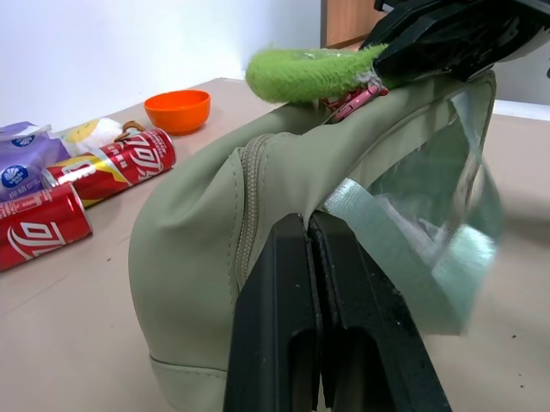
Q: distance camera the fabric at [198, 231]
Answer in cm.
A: About 12.0 cm
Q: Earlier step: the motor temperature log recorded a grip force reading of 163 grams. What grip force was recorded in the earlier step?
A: 163 grams
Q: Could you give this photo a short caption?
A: Robot grippers handling a pouch
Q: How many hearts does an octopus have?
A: Three
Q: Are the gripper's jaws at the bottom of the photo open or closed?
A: Closed, or nearly so
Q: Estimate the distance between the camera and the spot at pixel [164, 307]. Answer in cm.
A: About 12.7 cm
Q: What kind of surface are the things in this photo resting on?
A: They're on a plain, light beige or pinkish tabletop.
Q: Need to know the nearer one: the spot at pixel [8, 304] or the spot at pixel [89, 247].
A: The spot at pixel [8, 304]
